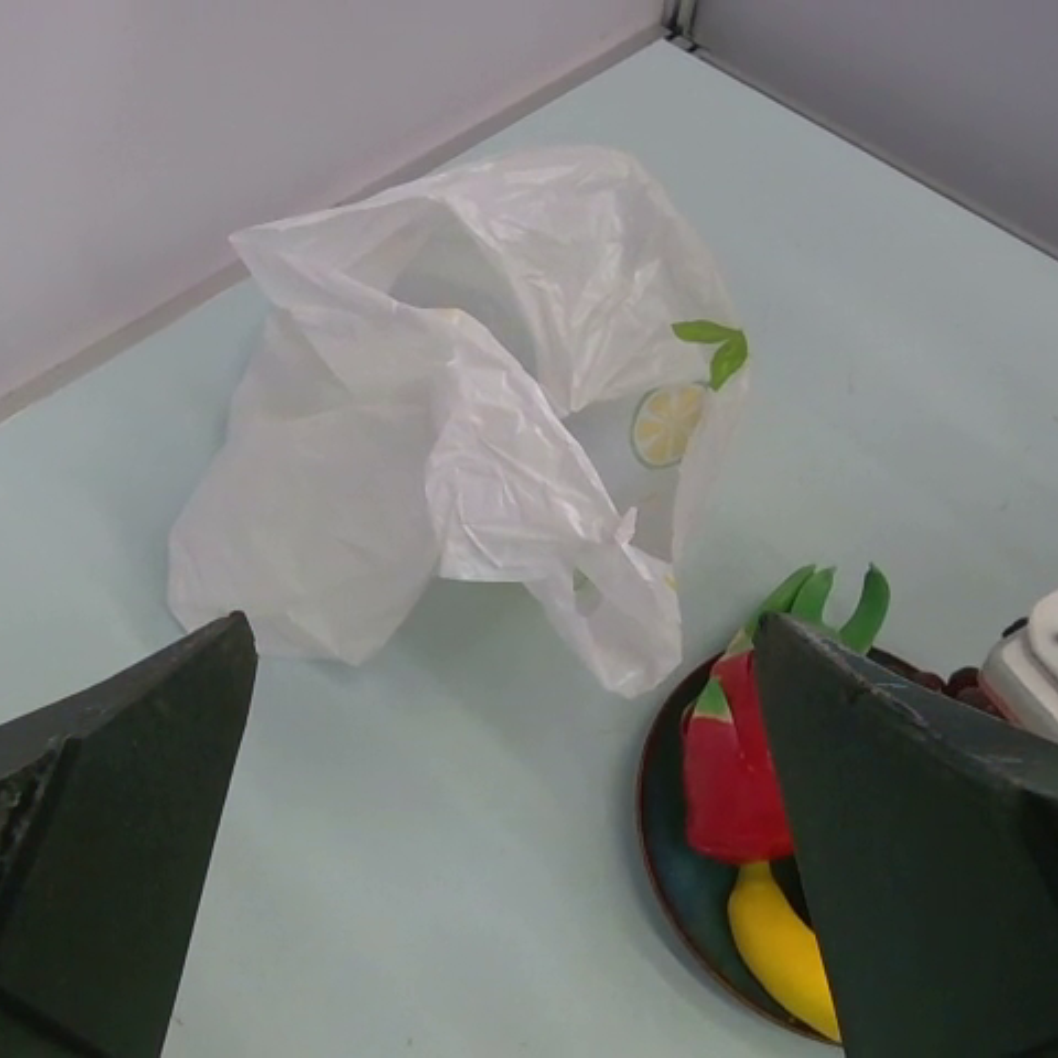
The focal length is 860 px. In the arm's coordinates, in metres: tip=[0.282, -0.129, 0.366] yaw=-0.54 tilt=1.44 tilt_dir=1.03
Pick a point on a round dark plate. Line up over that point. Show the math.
Round dark plate: at (662, 805)
Spot straight below the gripper: (493, 927)
Offset right in the image ≈ 0.089 m
Offset up in the image ≈ 0.057 m
Image right, in the arm's axes = (cos(yaw), sin(yaw)) = (cos(-0.54), sin(-0.54)) = (0.858, -0.514)
Image up, in the arm's axes = (-sin(yaw), cos(yaw)) = (0.514, 0.858)
Move = offset right * image right + offset up * image up = 0.089 * (0.858, -0.514) + 0.057 * (0.514, 0.858) = (0.106, 0.003) m
Target = tip + move = (0.282, -0.129) + (0.106, 0.003) = (0.388, -0.126) m
Length of the move = sqrt(0.106^2 + 0.003^2) = 0.106 m
Lined up before moving (within 0.02 m)? 0.106 >= 0.02, so no
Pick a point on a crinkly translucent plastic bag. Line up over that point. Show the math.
Crinkly translucent plastic bag: at (437, 419)
Spot straight below the gripper: (493, 927)
Offset right in the image ≈ -0.023 m
Offset up in the image ≈ 0.137 m
Image right, in the arm's axes = (cos(yaw), sin(yaw)) = (cos(-0.54), sin(-0.54)) = (0.858, -0.514)
Image up, in the arm's axes = (-sin(yaw), cos(yaw)) = (0.514, 0.858)
Move = offset right * image right + offset up * image up = -0.023 * (0.858, -0.514) + 0.137 * (0.514, 0.858) = (0.051, 0.129) m
Target = tip + move = (0.282, -0.129) + (0.051, 0.129) = (0.333, 0.000) m
Length of the move = sqrt(0.051^2 + 0.129^2) = 0.139 m
Lined up before moving (within 0.02 m)? 0.139 >= 0.02, so no
